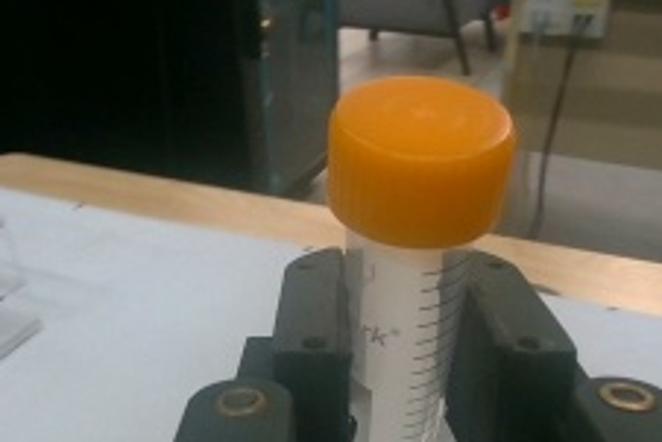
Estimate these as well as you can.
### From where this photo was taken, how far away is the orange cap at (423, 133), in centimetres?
6.6

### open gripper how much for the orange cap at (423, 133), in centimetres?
2.0

